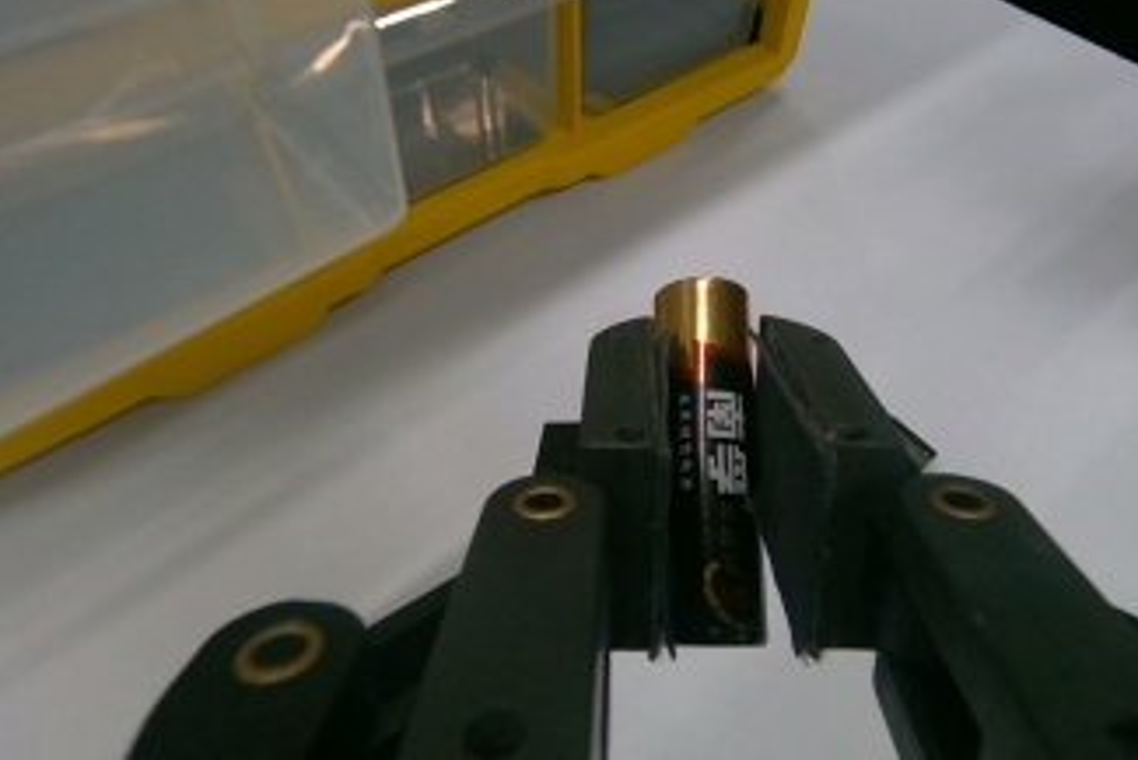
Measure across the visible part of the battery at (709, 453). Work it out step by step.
Physical span: about 4.3 cm
Edge pixels: (701, 277), (718, 641)
Span in pixels = sqrt((718 - 701)^2 + (641 - 277)^2) = 364 px
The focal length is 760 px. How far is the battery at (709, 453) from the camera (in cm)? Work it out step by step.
Depth = focal length * physical span / span in pixels = 760 * 4.3 / 364 = 9.0 cm
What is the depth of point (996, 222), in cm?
34.1
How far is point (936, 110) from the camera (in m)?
0.39
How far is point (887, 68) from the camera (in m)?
0.41
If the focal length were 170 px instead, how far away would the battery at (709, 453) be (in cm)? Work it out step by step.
Depth = focal length * physical span / span in pixels = 170 * 4.3 / 364 = 2.0 cm
